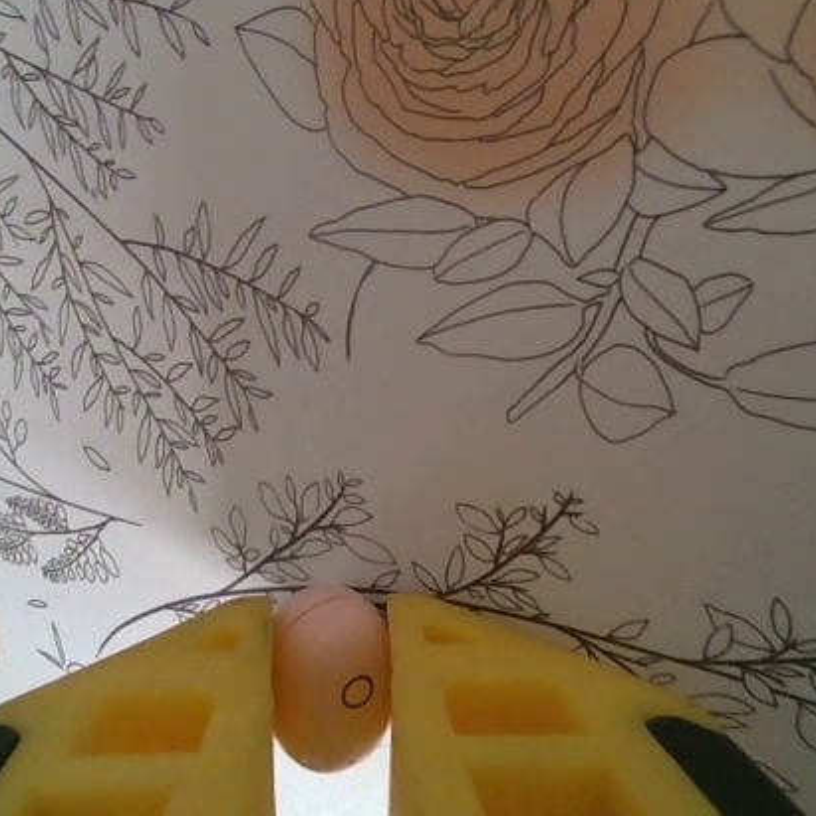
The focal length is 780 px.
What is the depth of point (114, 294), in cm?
10.8
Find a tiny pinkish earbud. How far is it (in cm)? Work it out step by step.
Location: (330, 681)
Endpoints: (331, 586), (331, 773)
Size in pixels = 773 − 586 = 187 px
True size ≈ 2.2 cm
Depth = focal length × true size ÷ size in pixels = 780 × 2.2 ÷ 187 = 9.2 cm
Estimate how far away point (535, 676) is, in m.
0.071
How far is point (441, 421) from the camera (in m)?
0.086
